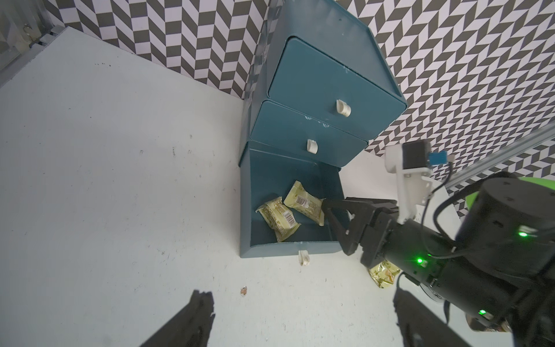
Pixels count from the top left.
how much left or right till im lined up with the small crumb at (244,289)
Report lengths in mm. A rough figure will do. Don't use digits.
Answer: Left: sixty-nine millimetres.
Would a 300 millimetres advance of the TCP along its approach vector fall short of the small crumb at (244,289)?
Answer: No.
